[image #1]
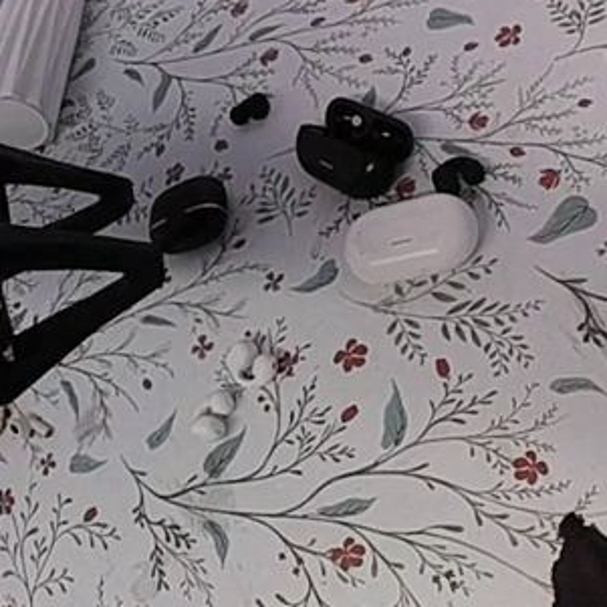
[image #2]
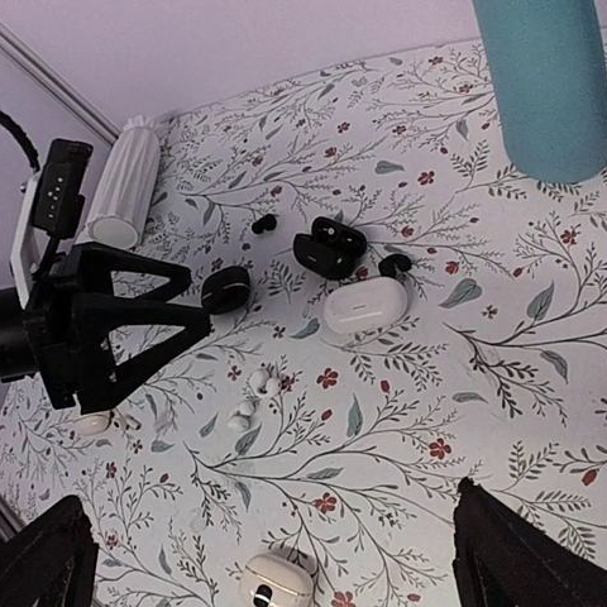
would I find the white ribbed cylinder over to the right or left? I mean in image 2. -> left
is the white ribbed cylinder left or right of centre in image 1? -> left
